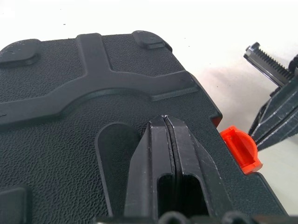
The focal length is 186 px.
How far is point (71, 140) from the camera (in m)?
0.097
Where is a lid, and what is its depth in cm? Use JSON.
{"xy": [70, 140], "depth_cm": 9.7}
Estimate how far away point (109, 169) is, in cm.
8.3
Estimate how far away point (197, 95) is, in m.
0.120
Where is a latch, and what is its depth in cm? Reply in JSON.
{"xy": [239, 149], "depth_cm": 11.6}
